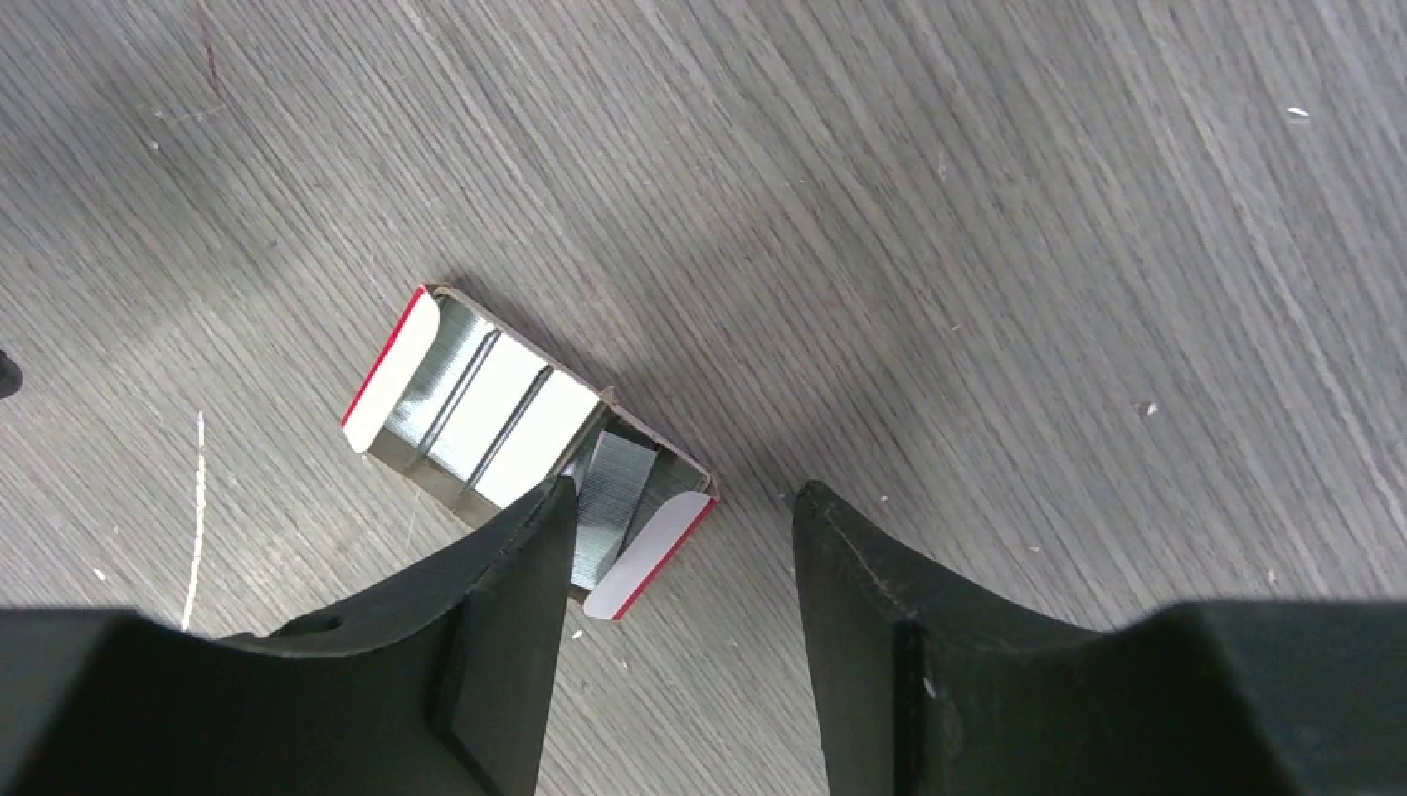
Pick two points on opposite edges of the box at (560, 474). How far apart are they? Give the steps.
True size ≈ 7.4 cm
Edges: (382, 349), (673, 554)
Size in the image = √((673 - 382)² + (554 - 349)²) = 356 px
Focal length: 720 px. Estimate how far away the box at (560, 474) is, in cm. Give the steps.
Distance from the camera = focal length · true size / size in the image = 720 · 7.4 / 356 = 15.0 cm
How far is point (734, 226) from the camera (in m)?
0.14
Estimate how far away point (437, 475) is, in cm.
16.1
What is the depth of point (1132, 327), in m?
0.13
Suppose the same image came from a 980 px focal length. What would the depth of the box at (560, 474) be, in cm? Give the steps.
Distance from the camera = focal length · true size / size in the image = 980 · 7.4 / 356 = 20.4 cm
